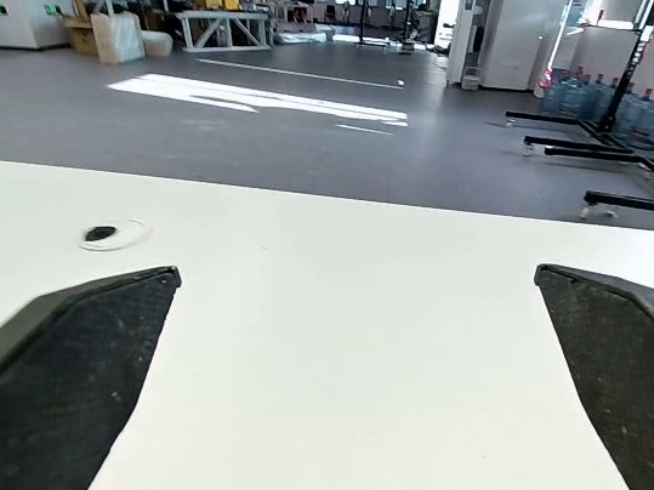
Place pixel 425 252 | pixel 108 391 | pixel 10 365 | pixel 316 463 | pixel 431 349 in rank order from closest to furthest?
pixel 10 365
pixel 108 391
pixel 316 463
pixel 431 349
pixel 425 252

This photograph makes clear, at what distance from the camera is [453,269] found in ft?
1.129

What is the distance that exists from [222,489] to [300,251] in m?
0.212

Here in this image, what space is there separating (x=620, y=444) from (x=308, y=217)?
0.369 meters

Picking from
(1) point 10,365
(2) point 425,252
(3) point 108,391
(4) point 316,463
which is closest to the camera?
(1) point 10,365

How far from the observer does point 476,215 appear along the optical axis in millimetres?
436

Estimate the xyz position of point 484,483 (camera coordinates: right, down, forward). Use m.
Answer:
(0.084, 0.128, 0.189)

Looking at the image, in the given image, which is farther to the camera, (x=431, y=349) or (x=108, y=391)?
(x=431, y=349)

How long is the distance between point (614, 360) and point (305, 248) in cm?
31.0

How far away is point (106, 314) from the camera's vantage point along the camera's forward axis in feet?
0.248

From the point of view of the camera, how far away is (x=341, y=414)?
0.724 feet

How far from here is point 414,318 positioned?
290mm

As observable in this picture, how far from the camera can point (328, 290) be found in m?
0.315

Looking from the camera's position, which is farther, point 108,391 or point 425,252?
point 425,252

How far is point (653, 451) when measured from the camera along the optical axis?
0.057 metres

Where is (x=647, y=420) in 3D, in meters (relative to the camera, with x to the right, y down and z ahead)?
(0.055, 0.030, 0.059)

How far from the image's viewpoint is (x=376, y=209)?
0.442 metres

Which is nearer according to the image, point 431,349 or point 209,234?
point 431,349

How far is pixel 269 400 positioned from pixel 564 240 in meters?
0.357

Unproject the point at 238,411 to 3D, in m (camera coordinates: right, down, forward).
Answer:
(-0.052, 0.100, 0.221)

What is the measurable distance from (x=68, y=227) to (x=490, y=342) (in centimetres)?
40.8

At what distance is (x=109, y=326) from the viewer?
0.252ft
